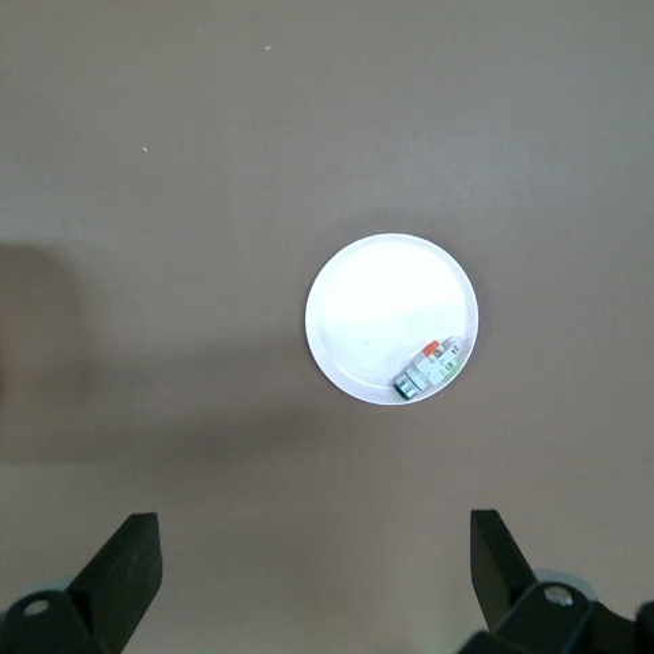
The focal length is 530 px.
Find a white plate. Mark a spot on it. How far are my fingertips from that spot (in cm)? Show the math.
Where the fingertips would meet: pixel (315, 521), depth ≈ 16.4 cm
White plate: pixel (391, 293), depth ≈ 57.1 cm
Forward = object depth − fingertip depth = 57.1 − 16.4 = 40.7 cm
Right of the fingertips ≈ 5.5 cm
Down from the fingertips ≈ -9.8 cm
Total distance = √(forward² + right² + down²) = √(40.7² + 5.5² + (-9.8)²) = 42.2 cm
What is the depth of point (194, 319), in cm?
58.2
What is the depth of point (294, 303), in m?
0.578
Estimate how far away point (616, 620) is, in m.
0.104
